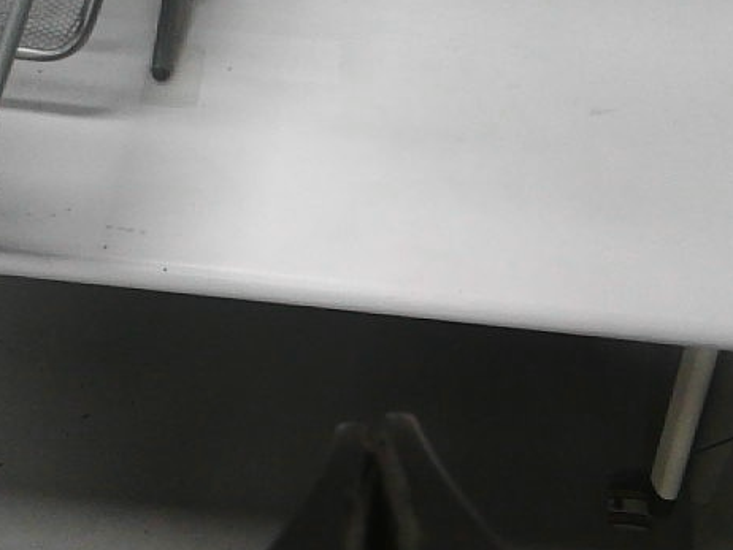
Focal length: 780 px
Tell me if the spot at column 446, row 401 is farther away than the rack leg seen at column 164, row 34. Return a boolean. True
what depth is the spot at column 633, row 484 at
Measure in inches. Depth: 41.1 inches.
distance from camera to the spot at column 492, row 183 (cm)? It's roughly 41.2 centimetres from the lens.
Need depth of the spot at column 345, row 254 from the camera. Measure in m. Its depth is about 0.393 metres.
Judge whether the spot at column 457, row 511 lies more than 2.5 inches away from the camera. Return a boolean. True
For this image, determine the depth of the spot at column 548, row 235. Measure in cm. 40.2 centimetres.
